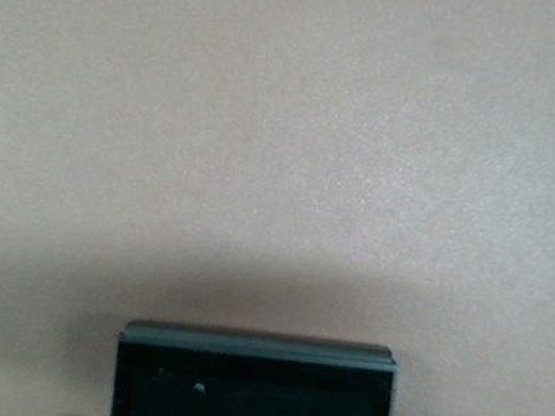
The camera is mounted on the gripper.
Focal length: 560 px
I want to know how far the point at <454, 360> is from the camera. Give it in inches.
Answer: Roughly 6.1 in
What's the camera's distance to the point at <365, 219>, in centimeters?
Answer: Roughly 15.9 cm
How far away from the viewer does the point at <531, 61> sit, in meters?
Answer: Roughly 0.160 m
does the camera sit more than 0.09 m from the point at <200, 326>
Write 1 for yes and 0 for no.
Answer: 1
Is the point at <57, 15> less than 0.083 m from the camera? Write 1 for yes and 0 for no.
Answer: 0
